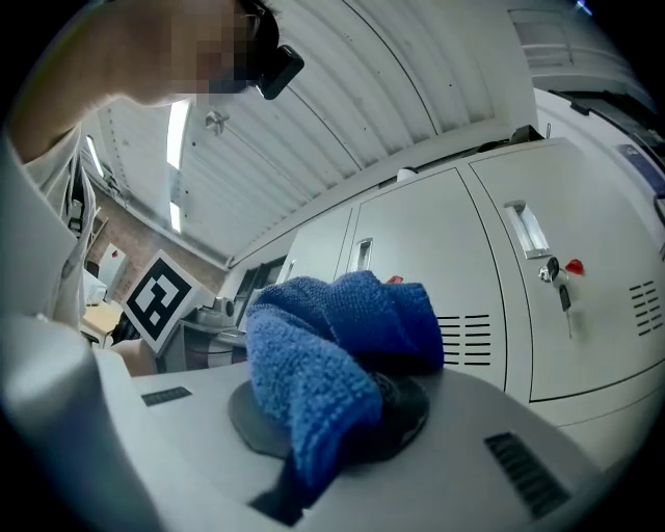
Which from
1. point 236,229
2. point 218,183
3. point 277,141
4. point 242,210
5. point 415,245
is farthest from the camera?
point 236,229

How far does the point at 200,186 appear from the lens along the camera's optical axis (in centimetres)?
205.1

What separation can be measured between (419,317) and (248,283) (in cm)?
437.9

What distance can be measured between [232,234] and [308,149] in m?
2.78

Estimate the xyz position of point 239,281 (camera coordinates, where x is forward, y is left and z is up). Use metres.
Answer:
(4.030, 2.649, -0.461)

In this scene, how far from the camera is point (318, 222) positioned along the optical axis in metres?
0.56

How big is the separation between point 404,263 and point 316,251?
275 mm

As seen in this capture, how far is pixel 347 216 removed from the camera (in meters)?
0.45

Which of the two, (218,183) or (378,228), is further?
(218,183)

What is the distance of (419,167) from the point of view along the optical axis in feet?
3.24

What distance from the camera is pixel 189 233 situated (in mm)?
3716

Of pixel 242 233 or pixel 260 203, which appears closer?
pixel 260 203

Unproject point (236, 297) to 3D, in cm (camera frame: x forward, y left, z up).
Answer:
(384.7, 265.3, -90.1)

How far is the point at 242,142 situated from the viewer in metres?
1.35

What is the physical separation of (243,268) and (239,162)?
3.28 m

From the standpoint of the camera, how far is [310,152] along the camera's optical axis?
1.36 meters

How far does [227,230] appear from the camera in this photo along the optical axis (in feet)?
10.02

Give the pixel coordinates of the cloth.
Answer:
(322, 364)
